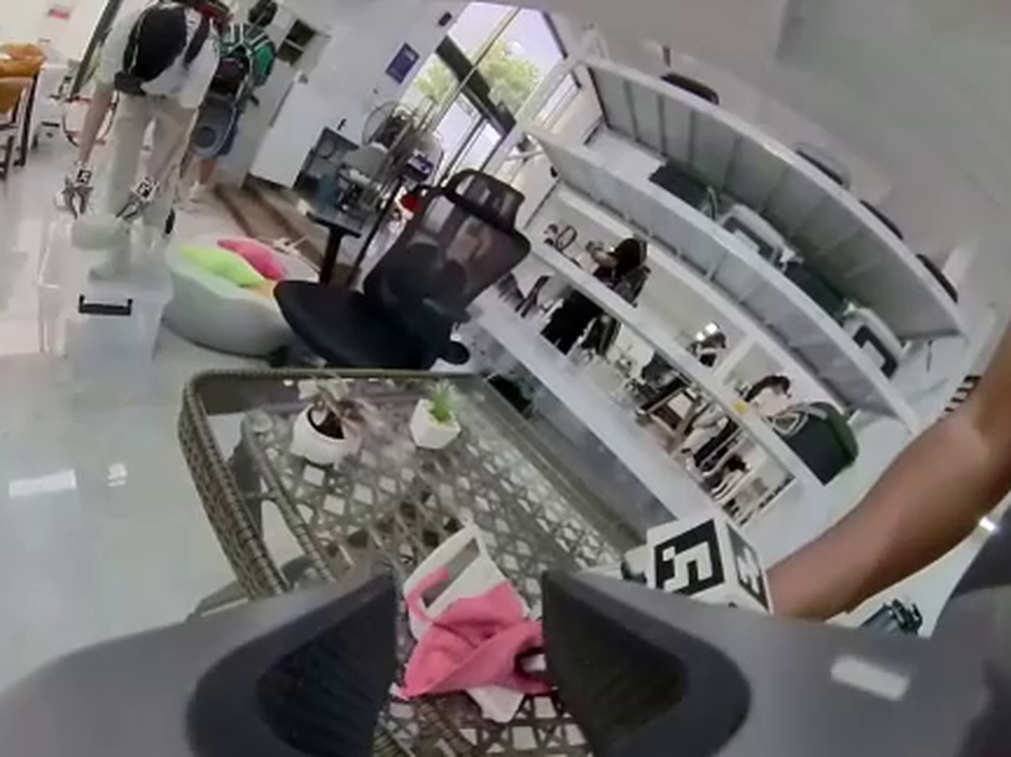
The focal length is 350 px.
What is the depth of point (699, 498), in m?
1.44
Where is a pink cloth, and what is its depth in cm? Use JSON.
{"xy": [470, 646], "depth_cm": 24.0}
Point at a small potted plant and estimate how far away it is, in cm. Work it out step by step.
Pixel: (435, 417)
Opposite edges: (435, 389), (435, 449)
Apparent span = 449 - 389 = 60 px
Physical span: about 8.3 cm
Distance from the camera = focal length * physical span / apparent span = 350 * 8.3 / 60 = 48.4 cm
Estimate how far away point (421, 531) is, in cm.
37.4
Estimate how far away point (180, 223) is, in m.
1.77
